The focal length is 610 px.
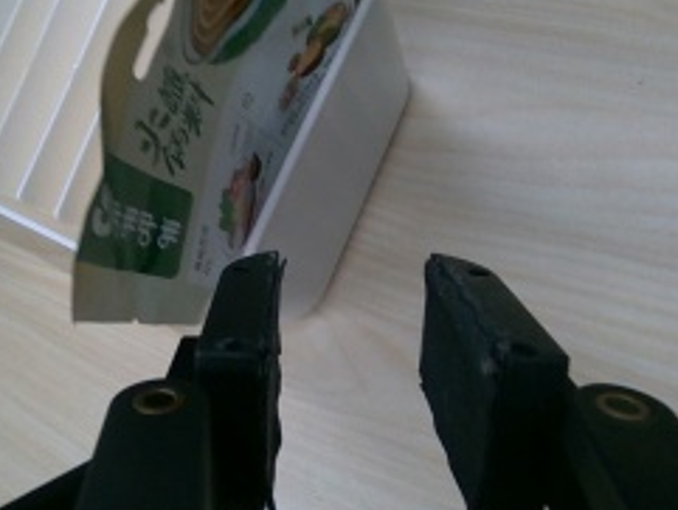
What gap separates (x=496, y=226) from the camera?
0.837 feet

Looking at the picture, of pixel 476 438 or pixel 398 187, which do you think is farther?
pixel 398 187

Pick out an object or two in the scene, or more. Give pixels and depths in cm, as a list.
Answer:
- bin wall (350,131): 21.9 cm
- pouch (209,100): 15.2 cm

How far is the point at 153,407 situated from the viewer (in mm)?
69

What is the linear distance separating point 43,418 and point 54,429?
0.01 metres

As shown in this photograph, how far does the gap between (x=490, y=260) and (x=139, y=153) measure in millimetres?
164

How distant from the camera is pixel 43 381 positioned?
0.32 m

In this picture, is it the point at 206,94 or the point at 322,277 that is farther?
the point at 322,277

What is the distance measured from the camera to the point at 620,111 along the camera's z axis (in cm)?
24.8

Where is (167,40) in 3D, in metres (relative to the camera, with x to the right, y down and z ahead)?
(-0.036, -0.045, 0.127)

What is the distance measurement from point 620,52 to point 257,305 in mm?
226

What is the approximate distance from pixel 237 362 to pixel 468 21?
24.5cm

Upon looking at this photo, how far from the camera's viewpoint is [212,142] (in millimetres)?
159

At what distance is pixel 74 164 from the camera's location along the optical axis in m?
0.25

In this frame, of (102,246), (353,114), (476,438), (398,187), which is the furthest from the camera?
(398,187)

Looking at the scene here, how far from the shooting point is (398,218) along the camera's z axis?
26.9cm

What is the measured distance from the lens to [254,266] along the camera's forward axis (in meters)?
0.10

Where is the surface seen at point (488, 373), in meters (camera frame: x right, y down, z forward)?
(0.018, 0.014, 0.075)
